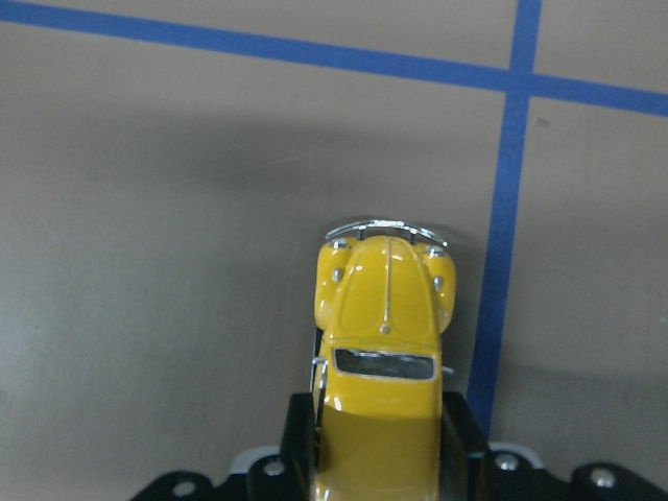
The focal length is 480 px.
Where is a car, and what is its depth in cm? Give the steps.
Pixel: (383, 307)
Opposite edges: (313, 358), (441, 363)
Span in pixels = √((441 - 313)² + (363 - 358)²) = 128 px
Actual span ≈ 3.9 cm
Depth = focal length × actual span / span in pixels = 480 × 3.9 / 128 = 14.6 cm
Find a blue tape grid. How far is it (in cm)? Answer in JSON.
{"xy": [518, 80], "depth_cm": 20.4}
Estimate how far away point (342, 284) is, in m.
0.156
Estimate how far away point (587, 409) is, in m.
0.188
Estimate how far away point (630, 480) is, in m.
0.103
